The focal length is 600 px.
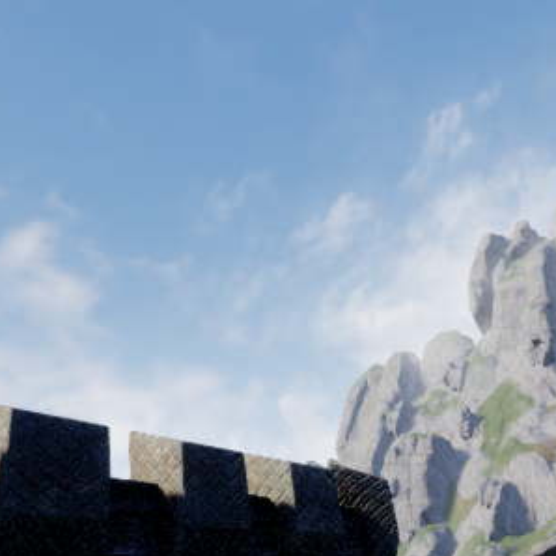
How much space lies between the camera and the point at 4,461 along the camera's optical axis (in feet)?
20.9

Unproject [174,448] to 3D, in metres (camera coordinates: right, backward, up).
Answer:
(-1.52, -8.47, -2.58)

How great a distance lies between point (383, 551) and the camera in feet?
37.8

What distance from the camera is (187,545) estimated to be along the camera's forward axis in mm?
7788

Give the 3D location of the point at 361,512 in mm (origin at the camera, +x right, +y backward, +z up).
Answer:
(1721, -11921, -4982)

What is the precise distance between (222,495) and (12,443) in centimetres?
330

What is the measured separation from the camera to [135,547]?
7621 millimetres

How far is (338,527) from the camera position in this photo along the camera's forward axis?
34.0ft

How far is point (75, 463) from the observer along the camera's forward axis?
6.97 meters

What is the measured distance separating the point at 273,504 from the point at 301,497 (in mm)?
524

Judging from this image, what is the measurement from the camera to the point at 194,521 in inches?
312

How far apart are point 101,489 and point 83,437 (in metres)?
0.68

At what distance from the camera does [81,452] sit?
7.10 m

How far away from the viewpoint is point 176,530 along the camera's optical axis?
786 centimetres

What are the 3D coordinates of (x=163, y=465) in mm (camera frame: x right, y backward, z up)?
(-1691, -8499, -2838)
